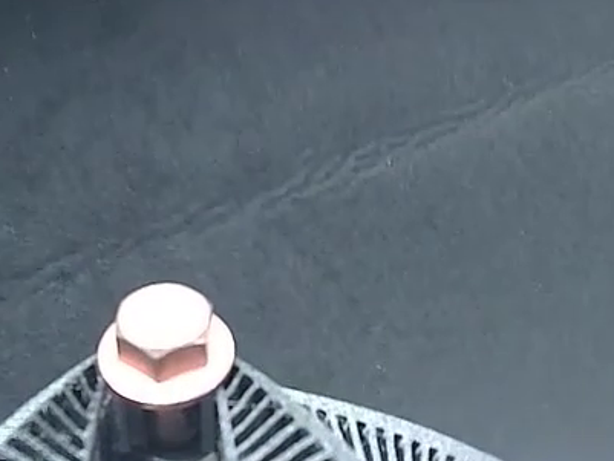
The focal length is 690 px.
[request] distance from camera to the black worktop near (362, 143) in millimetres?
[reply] 364
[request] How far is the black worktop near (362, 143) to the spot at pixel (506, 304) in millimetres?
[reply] 110
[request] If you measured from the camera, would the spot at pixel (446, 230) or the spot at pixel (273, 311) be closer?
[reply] spot at pixel (273, 311)
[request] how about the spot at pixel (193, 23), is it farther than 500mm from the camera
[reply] No
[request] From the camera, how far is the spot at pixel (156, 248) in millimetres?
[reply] 296
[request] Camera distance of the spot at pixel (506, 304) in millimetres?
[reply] 369
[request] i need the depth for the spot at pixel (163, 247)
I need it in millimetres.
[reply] 298
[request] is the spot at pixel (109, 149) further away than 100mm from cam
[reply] Yes
